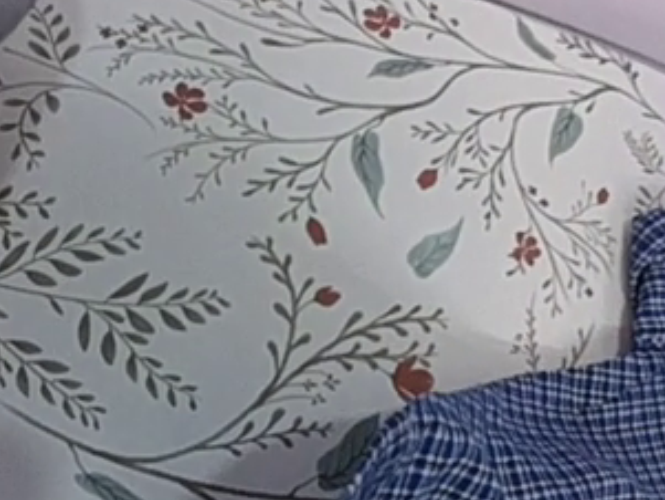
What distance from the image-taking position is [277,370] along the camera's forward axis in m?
0.245

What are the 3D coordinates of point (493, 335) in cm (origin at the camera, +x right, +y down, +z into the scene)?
(6.0, 3.2, 27.7)

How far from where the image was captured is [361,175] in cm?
27.7

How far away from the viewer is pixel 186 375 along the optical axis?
9.25 inches

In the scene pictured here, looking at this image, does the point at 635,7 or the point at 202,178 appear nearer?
the point at 202,178

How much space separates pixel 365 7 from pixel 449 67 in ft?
0.141

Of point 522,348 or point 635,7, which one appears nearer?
point 522,348

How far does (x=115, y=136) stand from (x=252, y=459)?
4.65 inches

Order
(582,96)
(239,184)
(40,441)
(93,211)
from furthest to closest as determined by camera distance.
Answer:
(582,96), (239,184), (93,211), (40,441)

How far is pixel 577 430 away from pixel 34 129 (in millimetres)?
221

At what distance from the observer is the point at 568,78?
33.0cm

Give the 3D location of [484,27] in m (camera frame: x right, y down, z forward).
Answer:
(0.069, -0.098, 0.321)

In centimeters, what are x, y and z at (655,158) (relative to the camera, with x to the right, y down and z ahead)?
(15.4, -4.3, 33.5)

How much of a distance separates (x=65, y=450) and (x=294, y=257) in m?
0.100

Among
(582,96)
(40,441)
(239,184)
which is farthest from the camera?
(582,96)

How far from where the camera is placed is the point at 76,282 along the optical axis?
231 millimetres

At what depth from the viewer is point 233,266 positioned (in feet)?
0.822

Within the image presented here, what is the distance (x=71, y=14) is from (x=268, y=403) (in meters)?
0.157

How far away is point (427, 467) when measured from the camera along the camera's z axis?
8.35 inches

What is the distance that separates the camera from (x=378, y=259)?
0.885 feet

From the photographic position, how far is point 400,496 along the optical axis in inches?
8.21

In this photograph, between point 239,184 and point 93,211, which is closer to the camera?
point 93,211

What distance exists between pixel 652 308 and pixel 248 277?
0.542 ft
